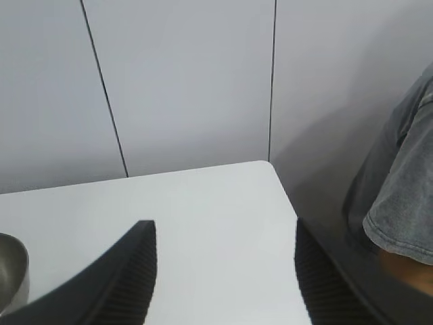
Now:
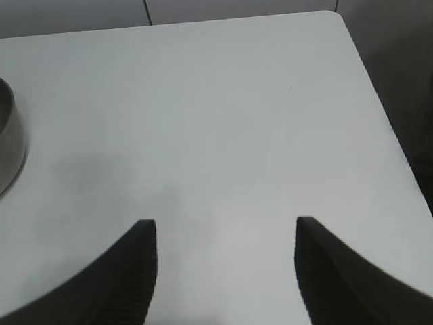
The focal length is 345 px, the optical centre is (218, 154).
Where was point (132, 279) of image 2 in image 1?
on the gripper
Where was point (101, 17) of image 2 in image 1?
[88, 175]
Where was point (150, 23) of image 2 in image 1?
[127, 175]
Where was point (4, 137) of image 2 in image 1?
out of view
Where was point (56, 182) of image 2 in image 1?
out of view
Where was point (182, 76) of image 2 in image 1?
hidden
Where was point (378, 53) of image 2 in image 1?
[303, 184]
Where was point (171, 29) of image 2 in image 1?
[145, 182]
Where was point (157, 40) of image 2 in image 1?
[135, 192]
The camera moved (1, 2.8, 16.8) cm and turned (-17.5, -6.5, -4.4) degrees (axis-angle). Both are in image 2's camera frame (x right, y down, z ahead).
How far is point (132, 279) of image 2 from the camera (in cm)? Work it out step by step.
Match in image 1: it moves with the camera, so can't triangulate
Estimated depth ≈ 9.3 cm
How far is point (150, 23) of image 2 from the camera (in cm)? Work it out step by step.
Match in image 1: (127, 175)
Lens distortion: small
Without the rotation = (127, 175) rotated by (17.5, 6.5, 4.4) degrees = (169, 63)
Disparity in y = 63 - 23 = 40 px
Pixels from centre = 63 - 154 = -91 px
Depth = (focal length × move down - pixels from centre × move ahead) / disparity = (345 × 2.8 - (-91) × 16.8) / 40 = (966 - (-1528.8)) / 40 = 2494.8 / 40 = 62.4 cm
